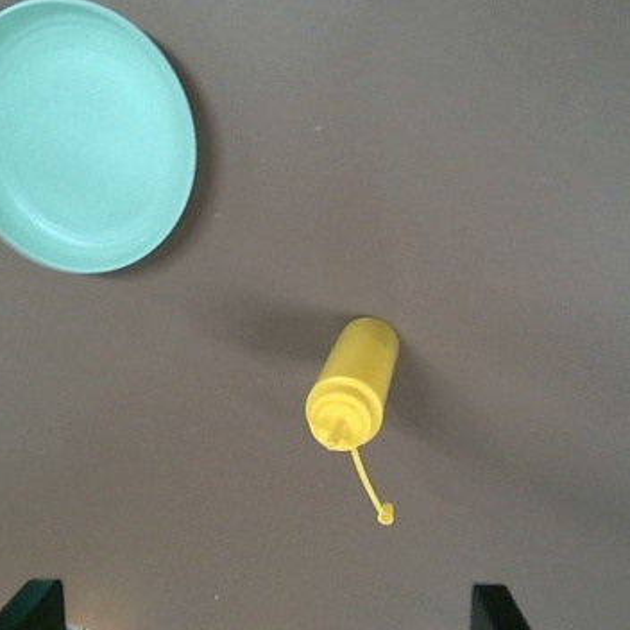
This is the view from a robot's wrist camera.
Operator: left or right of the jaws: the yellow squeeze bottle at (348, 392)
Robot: right
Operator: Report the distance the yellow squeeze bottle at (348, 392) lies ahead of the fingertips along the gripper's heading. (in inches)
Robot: 10.0
